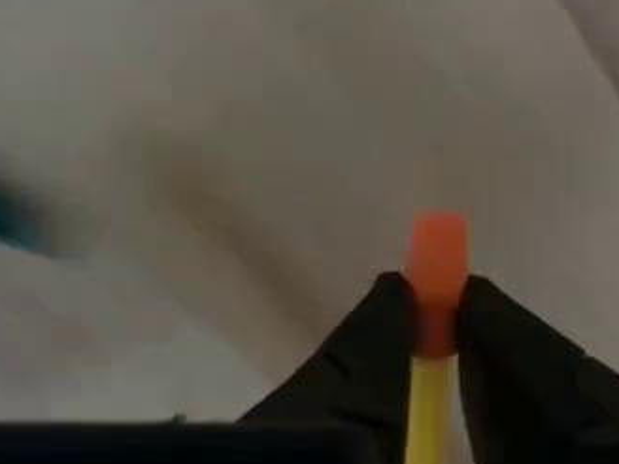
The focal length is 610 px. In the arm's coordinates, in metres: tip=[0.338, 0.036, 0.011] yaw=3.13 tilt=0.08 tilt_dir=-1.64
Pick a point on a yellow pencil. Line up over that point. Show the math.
Yellow pencil: pixel (427, 406)
Where the gripper would land: (434, 263)
Gap right in the picture ≈ -0.004 m
Gap up in the picture ≈ -0.012 m
Picture right, in the arm's axes = (cos(yaw), sin(yaw)) = (cos(3.13), sin(3.13)) = (-1.000, 0.012)
Picture up, in the arm's axes = (-sin(yaw), cos(yaw)) = (-0.012, -1.000)
Move = gap right × picture right + gap up × picture up = -0.004 × (-1.000, 0.012) + (-0.012) × (-0.012, -1.000) = (0.004, 0.012) m
Target = tip + move = (0.338, 0.036) + (0.004, 0.012) = (0.342, 0.048) m
Length of the move = √(0.004² + 0.012²) = 0.013 m
Lined up already (within 0.02 m)? 0.013 < 0.02, so yes
